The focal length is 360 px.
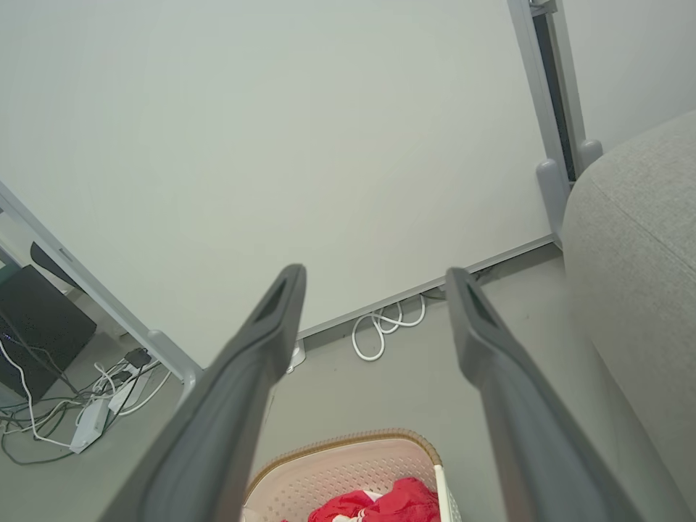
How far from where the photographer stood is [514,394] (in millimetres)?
64

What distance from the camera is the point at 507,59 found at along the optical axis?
0.535 meters

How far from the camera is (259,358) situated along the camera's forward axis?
78 mm

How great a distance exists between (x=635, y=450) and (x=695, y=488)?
21.2cm

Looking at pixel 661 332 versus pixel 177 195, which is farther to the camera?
pixel 177 195

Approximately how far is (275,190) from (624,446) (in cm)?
67.4

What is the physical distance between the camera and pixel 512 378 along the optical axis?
0.067m

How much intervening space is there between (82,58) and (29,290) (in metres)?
1.520

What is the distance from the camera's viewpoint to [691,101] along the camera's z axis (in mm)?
546

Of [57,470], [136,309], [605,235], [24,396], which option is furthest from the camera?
[24,396]

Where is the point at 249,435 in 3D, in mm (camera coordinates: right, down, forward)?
(-19, 34, 71)

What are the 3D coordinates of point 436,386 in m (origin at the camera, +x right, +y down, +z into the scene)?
(0.165, 0.233, 0.649)

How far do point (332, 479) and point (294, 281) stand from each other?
521 millimetres

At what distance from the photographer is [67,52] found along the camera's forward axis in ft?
1.879

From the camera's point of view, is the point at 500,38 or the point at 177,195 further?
the point at 177,195

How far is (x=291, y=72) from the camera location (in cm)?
56.9

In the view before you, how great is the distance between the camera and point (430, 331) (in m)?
0.768

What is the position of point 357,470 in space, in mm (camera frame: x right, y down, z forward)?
(14, 298, 502)

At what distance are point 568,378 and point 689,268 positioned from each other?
1.235 feet

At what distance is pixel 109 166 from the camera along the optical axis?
67.1 centimetres

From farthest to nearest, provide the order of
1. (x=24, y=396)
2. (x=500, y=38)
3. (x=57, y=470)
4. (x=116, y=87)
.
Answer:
(x=24, y=396)
(x=57, y=470)
(x=116, y=87)
(x=500, y=38)

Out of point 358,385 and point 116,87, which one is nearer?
point 116,87

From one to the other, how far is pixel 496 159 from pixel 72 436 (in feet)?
4.829
